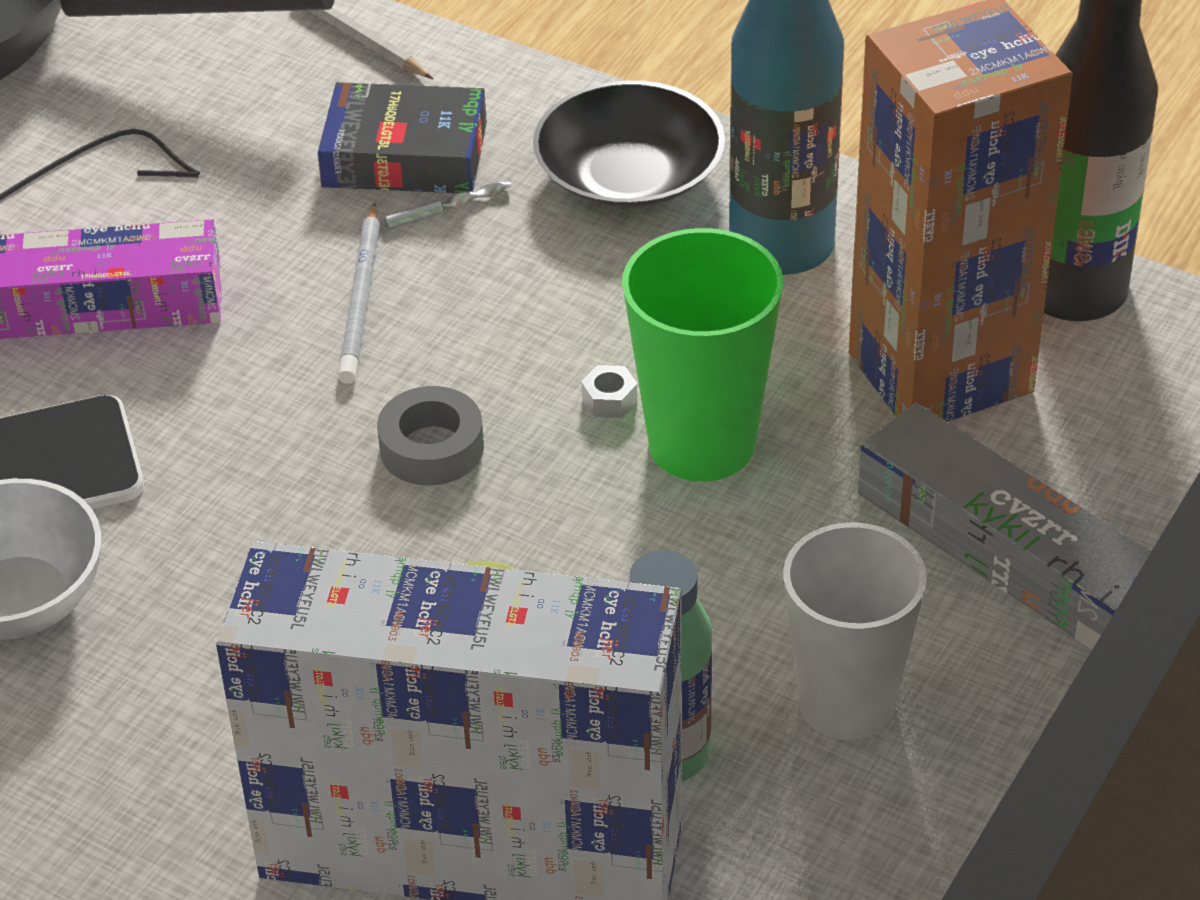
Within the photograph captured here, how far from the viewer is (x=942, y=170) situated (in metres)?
1.340

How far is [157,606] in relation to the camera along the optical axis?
1.392 m

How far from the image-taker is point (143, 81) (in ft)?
5.555

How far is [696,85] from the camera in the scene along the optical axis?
3.043 metres

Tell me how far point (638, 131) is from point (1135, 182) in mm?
316

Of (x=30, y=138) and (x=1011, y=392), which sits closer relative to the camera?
(x=1011, y=392)

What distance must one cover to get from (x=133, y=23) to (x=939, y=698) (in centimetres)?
71.3

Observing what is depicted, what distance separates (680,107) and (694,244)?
0.789 ft

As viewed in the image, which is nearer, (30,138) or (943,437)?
(943,437)

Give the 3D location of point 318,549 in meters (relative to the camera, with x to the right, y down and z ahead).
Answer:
(-0.120, 0.042, 1.192)

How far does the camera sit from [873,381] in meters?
1.487

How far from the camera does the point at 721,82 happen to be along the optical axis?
304.5 cm

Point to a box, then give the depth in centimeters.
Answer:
(455, 727), 117.0 centimeters

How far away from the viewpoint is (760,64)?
4.788 feet

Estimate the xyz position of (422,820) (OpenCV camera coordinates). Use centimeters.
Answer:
(-7.8, 16.2, 122.0)

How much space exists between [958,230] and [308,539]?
1.189 feet

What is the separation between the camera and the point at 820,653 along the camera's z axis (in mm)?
1274

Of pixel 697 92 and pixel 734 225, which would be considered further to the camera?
pixel 697 92
